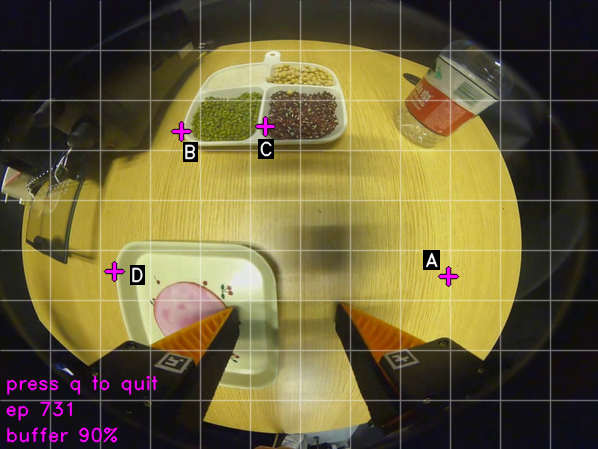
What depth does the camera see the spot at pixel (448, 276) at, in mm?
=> 153
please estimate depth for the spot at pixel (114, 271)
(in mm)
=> 141
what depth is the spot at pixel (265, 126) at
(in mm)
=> 159
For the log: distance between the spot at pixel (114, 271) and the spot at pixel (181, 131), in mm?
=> 191
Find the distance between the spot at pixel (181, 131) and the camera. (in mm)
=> 170
